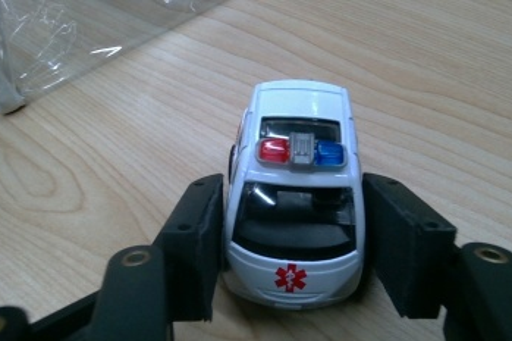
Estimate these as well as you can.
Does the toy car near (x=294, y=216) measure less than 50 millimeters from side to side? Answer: yes
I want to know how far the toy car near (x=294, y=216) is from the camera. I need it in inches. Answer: 3.1 inches
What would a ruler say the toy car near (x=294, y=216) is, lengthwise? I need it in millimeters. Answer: 61 millimeters
